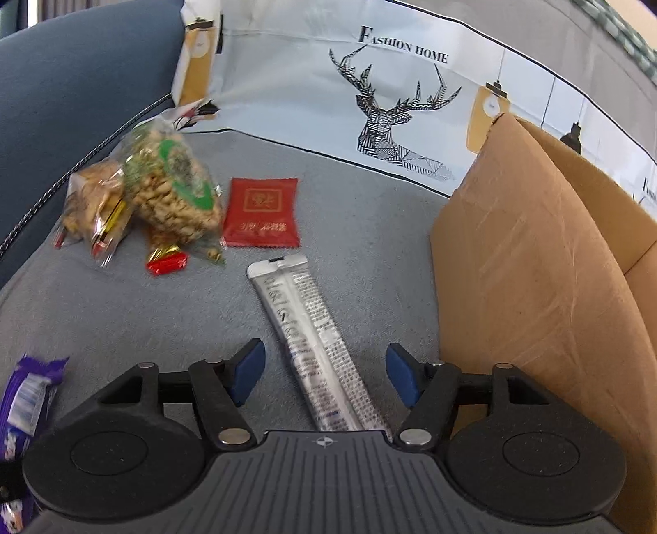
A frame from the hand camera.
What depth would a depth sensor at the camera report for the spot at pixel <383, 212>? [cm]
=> 26.6 cm
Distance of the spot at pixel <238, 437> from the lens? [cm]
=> 5.5 cm
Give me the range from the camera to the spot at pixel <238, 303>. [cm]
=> 18.3 cm
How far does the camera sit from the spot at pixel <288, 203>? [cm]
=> 23.4 cm
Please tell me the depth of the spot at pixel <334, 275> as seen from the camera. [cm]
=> 21.1 cm
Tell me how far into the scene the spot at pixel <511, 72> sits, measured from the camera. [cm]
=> 32.3 cm
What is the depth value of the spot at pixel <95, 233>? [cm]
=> 15.3 cm
